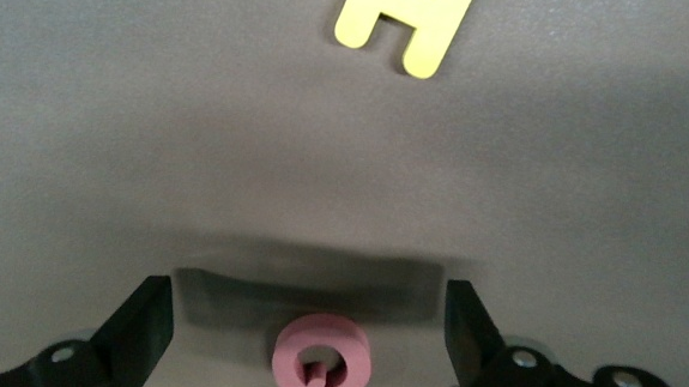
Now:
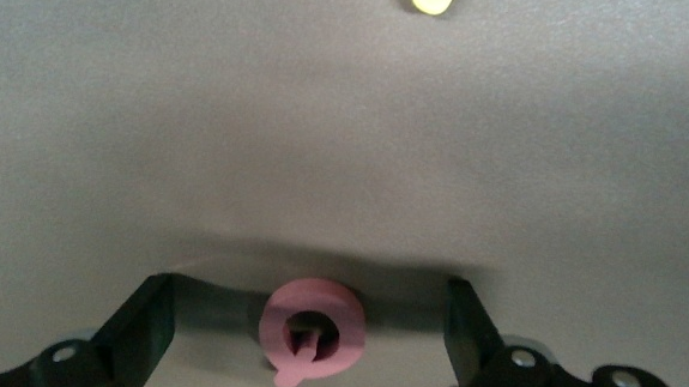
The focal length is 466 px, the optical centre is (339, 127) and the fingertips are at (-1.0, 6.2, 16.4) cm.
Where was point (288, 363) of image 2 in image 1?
out of view
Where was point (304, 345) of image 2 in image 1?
[315, 376]
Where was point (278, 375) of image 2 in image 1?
out of view
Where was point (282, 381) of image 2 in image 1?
out of view
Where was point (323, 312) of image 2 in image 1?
[331, 345]
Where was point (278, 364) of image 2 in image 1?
out of view
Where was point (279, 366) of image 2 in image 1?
out of view
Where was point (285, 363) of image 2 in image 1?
out of view
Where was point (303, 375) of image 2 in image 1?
out of view
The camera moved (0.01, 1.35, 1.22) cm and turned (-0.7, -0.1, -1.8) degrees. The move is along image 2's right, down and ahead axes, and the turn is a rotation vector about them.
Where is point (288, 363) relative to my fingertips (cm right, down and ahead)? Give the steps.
Same point in image 1: out of view, so can't triangulate
Depth ≈ 14.4 cm
Right of the camera = (x - centre x) × depth / focal length = (288 - 339) × 14.4 / 466 = -1.6 cm
Down from the camera = (y - centre y) × depth / focal length = (363 - 127) × 14.4 / 466 = 7.3 cm
Offset = (right, down, depth) - fingertips = (-1.6, 7.3, 14.4) - (-1.0, 6.2, 16.4) = (-0.6, 1.1, -2.0) cm
If I closed now, would that point be between the fingertips? yes
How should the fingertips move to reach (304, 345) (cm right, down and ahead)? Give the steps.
Same point in image 1: (315, 376)
Lens distortion: small
Corrected for the turn = (315, 376) rotated by (0.7, 0.1, 1.8) degrees = (308, 368)
Shift in y = 368 - 345 = 23 px
Pixels from centre = 368 - 127 = 241 px
Depth = (focal length × move down - pixels from centre × move ahead) / shift = (466 × 1.35 - 241 × 1.22) / 23 = (629.1 - 294.02) / 23 = 335.08 / 23 = 14.6 cm
Right of the camera = (x - centre x) × depth / focal length = (304 - 339) × 14.6 / 466 = -1.1 cm
Down from the camera = (y - centre y) × depth / focal length = (345 - 127) × 14.6 / 466 = 6.8 cm
Offset = (right, down, depth) - fingertips = (-1.1, 6.8, 14.6) - (-1.0, 6.2, 16.4) = (-0.1, 0.6, -1.8) cm
If I closed now, would that point be between the fingertips? yes
